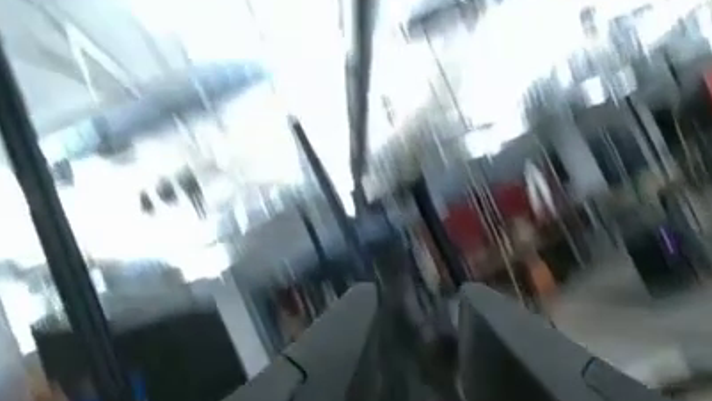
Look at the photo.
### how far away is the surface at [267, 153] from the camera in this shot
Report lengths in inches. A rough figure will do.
It's roughly 151 inches from the lens.

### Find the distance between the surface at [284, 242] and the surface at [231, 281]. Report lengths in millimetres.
I get 459 millimetres.

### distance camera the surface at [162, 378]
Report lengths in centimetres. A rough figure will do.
375 centimetres from the camera.

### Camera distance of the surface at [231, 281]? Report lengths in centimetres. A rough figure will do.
Estimated at 390 centimetres.

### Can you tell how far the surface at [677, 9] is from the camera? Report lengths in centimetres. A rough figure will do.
It's about 359 centimetres away.

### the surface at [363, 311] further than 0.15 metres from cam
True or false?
False.

